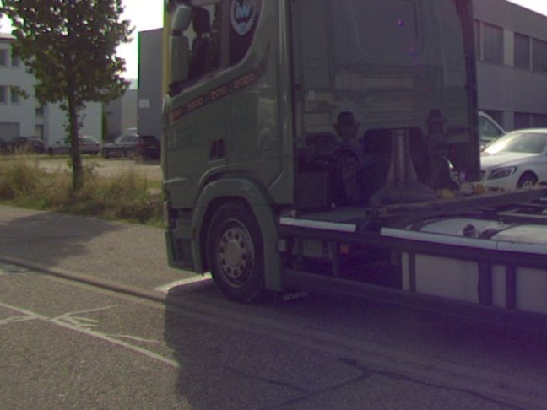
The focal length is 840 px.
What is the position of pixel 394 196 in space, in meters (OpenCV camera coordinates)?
(1.20, -0.08, 8.30)

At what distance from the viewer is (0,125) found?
3026 inches

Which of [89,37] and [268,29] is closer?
[268,29]

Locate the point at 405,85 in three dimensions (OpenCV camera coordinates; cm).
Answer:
(122, -106, 770)

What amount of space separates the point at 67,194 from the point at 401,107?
10745 millimetres

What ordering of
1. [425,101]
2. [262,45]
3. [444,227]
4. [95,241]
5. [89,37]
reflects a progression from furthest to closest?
[89,37] > [95,241] > [425,101] > [262,45] > [444,227]

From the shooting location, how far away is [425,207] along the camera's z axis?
663cm

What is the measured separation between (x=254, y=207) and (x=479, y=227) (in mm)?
2116

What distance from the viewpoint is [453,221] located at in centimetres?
650

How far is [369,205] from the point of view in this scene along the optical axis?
24.2 feet

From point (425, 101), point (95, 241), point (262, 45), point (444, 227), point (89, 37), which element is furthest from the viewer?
point (89, 37)

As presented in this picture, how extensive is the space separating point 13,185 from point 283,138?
13.4m

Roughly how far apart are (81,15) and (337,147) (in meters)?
10.6

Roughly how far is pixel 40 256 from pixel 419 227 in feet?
20.6

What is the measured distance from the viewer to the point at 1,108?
7704cm

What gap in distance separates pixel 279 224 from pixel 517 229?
211cm

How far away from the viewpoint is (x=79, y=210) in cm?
1587

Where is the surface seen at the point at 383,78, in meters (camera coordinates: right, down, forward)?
(0.99, -1.11, 7.54)

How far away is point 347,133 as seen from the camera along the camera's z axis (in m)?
7.23

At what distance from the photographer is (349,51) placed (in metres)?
7.27

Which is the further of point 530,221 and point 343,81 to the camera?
point 343,81

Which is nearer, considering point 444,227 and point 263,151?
point 444,227

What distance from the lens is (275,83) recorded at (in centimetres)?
700
